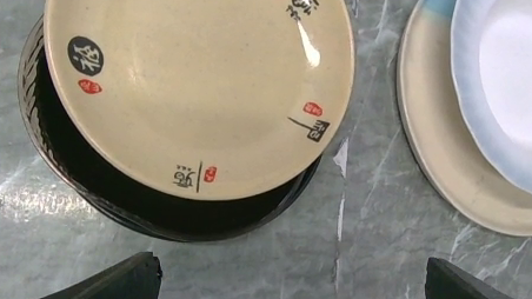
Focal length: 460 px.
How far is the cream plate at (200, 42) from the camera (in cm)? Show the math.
Physical size ≈ 15.1 cm
Edge pixels: (48, 62), (353, 62)
Size in pixels = 353 − 48 = 305 px
Depth = focal length × physical size / size in pixels = 460 × 15.1 / 305 = 22.8 cm
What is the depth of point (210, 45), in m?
0.244
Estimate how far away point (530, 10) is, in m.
0.332
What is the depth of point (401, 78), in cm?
30.2
